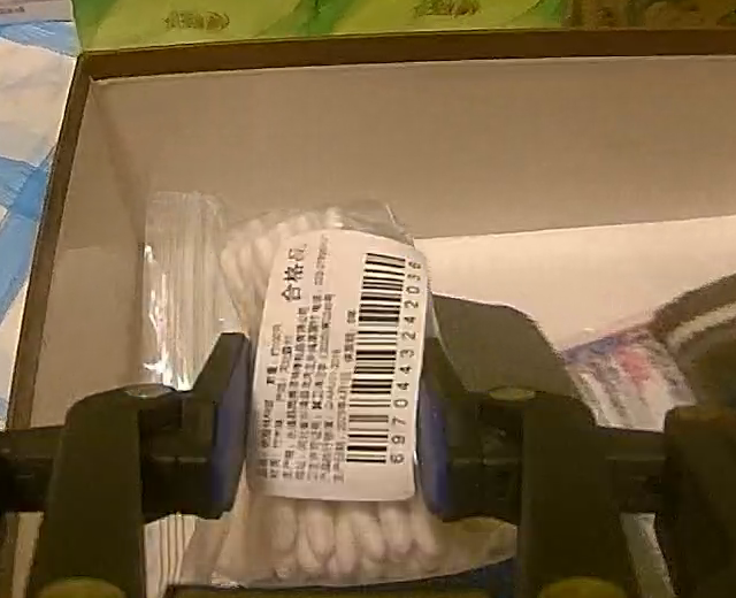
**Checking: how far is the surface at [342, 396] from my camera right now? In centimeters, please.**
About 13.9 cm

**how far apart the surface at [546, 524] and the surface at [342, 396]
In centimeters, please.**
About 6.4 cm

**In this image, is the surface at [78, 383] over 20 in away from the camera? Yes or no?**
No

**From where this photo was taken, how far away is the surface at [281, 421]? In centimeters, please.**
About 13.8 cm

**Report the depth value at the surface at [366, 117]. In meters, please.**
About 0.315 m

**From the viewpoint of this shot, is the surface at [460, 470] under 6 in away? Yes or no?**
Yes

